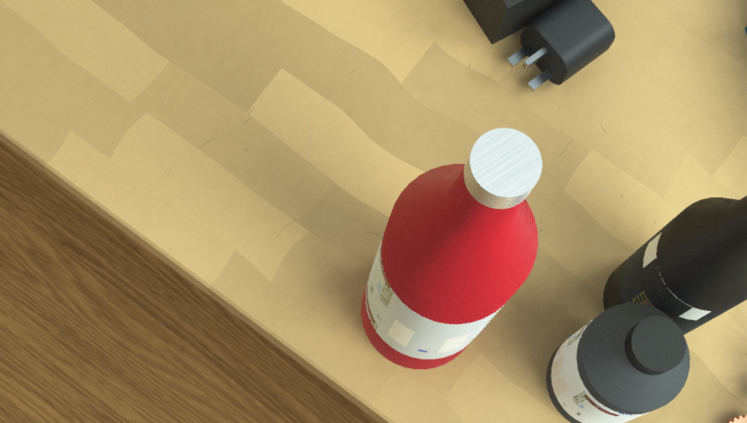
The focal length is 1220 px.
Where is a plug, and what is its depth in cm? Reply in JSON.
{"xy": [564, 40], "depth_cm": 80.6}
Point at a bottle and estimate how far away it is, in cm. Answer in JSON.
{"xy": [618, 366], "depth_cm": 67.0}
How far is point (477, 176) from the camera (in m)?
0.495
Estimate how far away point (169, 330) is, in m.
1.463
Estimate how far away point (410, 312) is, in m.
0.638
